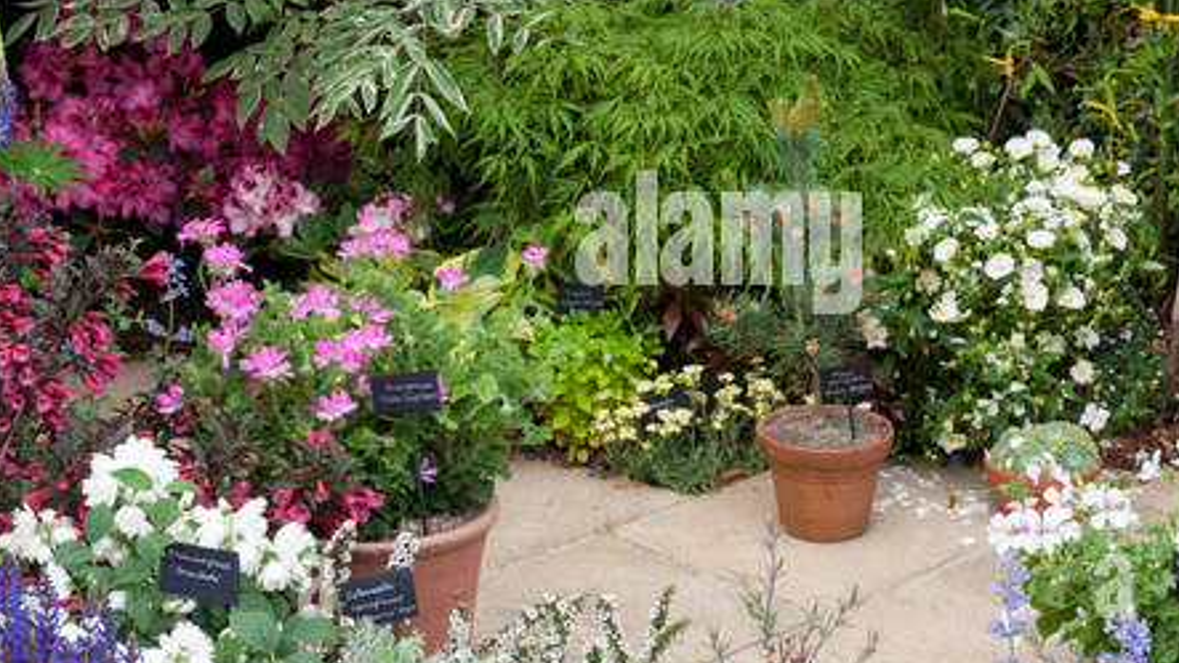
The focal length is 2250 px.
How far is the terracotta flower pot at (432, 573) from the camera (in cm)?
393.4
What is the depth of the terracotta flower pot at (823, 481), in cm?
461.7
